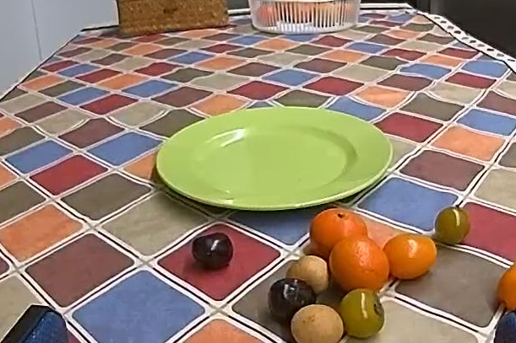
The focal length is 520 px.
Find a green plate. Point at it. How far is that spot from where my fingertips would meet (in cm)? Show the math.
Where the fingertips would meet: pixel (280, 299), depth ≈ 13.1 cm
Green plate: pixel (252, 158), depth ≈ 50.3 cm
Ahead = object depth - fingertip depth = 50.3 - 13.1 = 37.2 cm
Right of the fingertips ≈ -2.8 cm
Down from the fingertips ≈ -4.0 cm
Straight-line distance = √(ahead² + right² + down²) = √(37.2² + (-2.8)² + (-4.0)²) = 37.5 cm
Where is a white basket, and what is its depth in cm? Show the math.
Location: (303, 7)
Edges: (249, 8), (359, 8)
Size in the image = 359 - 249 = 110 px
Actual size ≈ 23.2 cm
Depth = focal length × actual size / size in the image = 520 × 23.2 / 110 = 109.7 cm
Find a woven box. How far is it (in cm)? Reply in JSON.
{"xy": [181, 7], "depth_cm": 110.9}
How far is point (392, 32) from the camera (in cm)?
102.6
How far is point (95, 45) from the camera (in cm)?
107.0
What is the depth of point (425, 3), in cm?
246.2
